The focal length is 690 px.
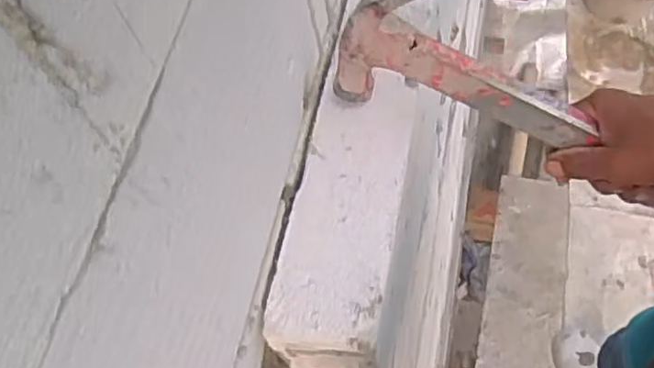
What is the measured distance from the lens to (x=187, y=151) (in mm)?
323

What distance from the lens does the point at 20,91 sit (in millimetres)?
209

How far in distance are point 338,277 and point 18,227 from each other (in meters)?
0.263

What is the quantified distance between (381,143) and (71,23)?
0.303 meters

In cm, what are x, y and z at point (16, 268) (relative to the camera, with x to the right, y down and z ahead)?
(-9.1, 2.5, 22.2)

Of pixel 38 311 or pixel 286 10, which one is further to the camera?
pixel 286 10

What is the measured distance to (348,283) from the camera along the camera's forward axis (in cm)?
45.5

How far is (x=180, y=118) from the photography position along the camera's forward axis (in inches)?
12.17

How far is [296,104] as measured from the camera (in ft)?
1.612

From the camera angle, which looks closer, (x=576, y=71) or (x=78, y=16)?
(x=78, y=16)

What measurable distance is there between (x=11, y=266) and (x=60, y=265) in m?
0.024

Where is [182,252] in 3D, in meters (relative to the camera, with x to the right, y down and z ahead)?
(-0.066, 0.032, 0.339)

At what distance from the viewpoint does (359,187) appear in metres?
0.488

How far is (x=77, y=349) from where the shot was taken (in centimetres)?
26.3

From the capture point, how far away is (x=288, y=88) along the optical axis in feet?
1.560

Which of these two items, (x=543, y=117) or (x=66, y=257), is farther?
(x=543, y=117)

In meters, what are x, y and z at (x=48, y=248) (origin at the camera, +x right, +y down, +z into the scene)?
(-0.088, 0.020, 0.236)

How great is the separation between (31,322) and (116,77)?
86 millimetres

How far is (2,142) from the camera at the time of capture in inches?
8.15

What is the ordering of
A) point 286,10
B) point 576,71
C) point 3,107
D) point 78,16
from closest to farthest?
point 3,107, point 78,16, point 286,10, point 576,71

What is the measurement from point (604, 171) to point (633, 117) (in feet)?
0.145

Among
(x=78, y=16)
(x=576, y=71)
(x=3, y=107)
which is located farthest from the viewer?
(x=576, y=71)

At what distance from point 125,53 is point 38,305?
91 millimetres
